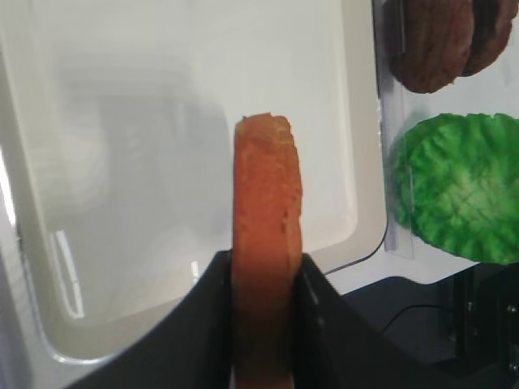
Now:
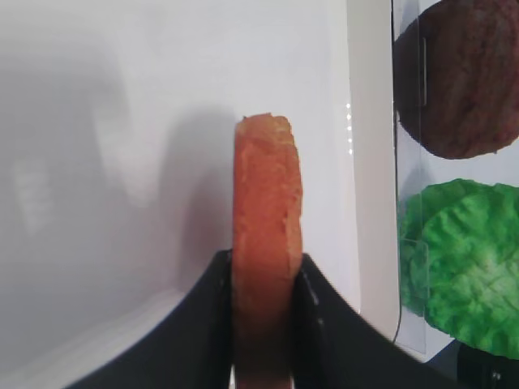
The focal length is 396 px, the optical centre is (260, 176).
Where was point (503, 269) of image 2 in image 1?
[475, 185]
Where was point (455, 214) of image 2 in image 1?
[434, 141]
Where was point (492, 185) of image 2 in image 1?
[465, 116]
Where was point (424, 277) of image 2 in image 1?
[410, 196]
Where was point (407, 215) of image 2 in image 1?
[400, 147]
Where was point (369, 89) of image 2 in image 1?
[357, 41]
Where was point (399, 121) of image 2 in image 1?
[388, 68]
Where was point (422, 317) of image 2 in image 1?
[410, 227]
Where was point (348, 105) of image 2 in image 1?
[342, 55]
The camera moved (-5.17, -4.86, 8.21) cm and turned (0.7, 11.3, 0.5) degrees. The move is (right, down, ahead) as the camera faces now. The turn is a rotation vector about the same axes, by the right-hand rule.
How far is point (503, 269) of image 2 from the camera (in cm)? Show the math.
Match in image 1: (475, 185)
Lens distortion: small
Without the rotation = (475, 185) rotated by (-0.7, -11.3, -0.5) degrees = (383, 188)
Parallax in x = 383 - 503 = -120 px
Pixels from centre = 383 - 260 = 123 px
Depth = (focal length · move right - pixels from centre · move ahead) / parallax = (396 · (-5.17) - 123 · 8.21) / (-120) = (-2047.32 - 1009.83) / (-120) = -3057.15 / (-120) = 25.5 cm
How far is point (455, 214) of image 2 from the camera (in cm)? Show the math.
Match in image 1: (434, 141)
Lens distortion: small
Without the rotation = (434, 141) rotated by (-0.7, -11.3, -0.5) degrees = (347, 147)
Parallax in x = 347 - 455 = -108 px
Pixels from centre = 347 - 260 = 87 px
Depth = (focal length · move right - pixels from centre · move ahead) / parallax = (396 · (-5.17) - 87 · 8.21) / (-108) = (-2047.32 - 714.27) / (-108) = -2761.59 / (-108) = 25.6 cm
